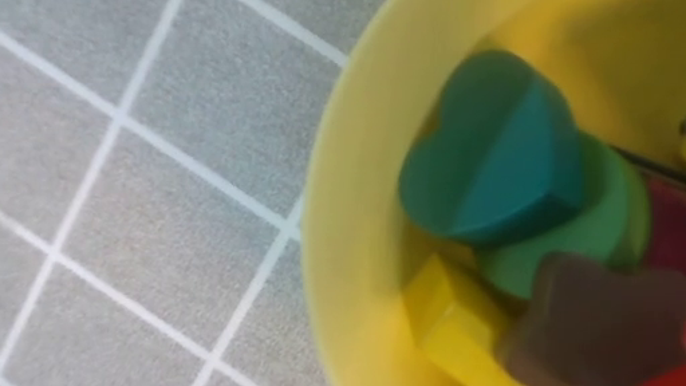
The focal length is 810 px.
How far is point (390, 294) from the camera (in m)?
0.153
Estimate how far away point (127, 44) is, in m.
0.188
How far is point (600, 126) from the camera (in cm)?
16.4
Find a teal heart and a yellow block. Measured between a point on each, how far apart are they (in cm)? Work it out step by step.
Teal heart: at (489, 153), depth ≈ 14.2 cm
Yellow block: at (462, 333), depth ≈ 14.5 cm
Gap in the image plane ≈ 3.2 cm
Depth gap = 14.5 - 14.2 = 0.3 cm
Straight-line distance = sqrt(gap in the image plane^2 + depth gap^2) = sqrt(3.2^2 + 0.3^2) = 3.2 cm
